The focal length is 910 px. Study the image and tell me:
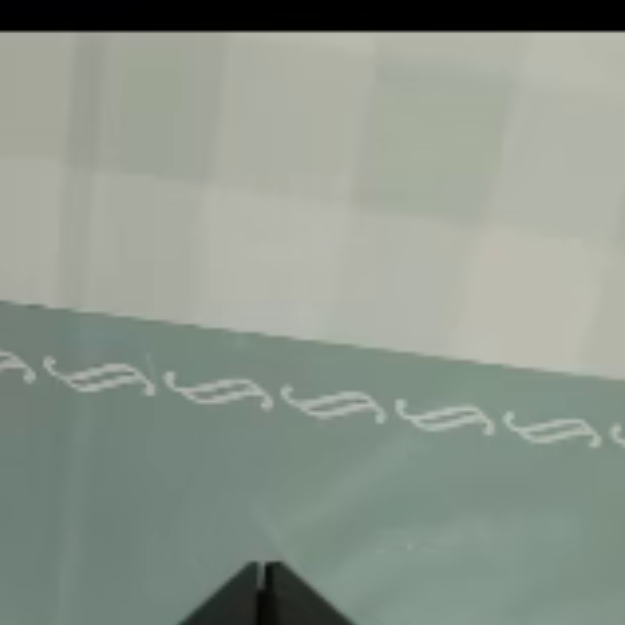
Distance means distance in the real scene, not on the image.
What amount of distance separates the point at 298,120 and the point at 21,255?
0.09 m

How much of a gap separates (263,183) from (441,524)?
0.13 m

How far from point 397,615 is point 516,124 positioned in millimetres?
163

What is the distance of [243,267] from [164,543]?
9.5cm

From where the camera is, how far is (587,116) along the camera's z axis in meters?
0.27

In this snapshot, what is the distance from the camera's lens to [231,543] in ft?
0.95

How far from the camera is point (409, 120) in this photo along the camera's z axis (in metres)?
0.27

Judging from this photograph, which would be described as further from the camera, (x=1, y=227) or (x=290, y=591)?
(x=1, y=227)

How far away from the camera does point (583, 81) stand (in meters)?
0.27

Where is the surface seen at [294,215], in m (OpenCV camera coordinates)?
(-0.005, -0.028, 0.269)

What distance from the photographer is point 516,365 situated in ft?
0.95

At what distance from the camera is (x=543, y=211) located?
0.28 meters

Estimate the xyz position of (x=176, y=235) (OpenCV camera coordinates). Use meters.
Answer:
(-0.040, -0.022, 0.265)

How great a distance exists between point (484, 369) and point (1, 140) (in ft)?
0.52

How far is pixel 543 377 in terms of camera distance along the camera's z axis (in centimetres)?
29.2

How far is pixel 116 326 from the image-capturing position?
0.882 ft

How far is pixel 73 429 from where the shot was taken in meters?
0.27

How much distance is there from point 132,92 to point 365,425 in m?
0.12

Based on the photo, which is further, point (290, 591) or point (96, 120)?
point (96, 120)

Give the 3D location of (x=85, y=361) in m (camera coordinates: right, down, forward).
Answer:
(-0.069, 0.015, 0.270)
